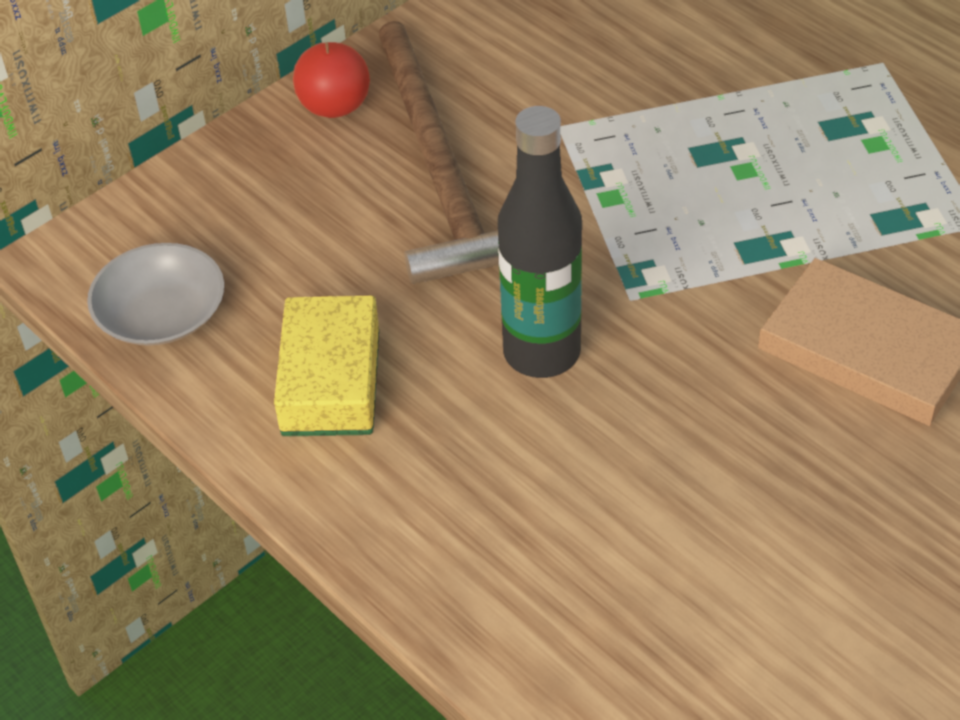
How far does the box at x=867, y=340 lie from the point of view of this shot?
~1.30 m

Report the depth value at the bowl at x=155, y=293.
~1.38 m

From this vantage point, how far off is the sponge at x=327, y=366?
~1.28 m

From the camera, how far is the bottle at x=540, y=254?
~1.22 m

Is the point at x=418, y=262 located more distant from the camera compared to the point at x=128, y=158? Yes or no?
No

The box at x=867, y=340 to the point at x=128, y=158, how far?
~0.79 m

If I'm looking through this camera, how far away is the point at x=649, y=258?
~1.39 m

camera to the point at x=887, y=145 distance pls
~1.47 m

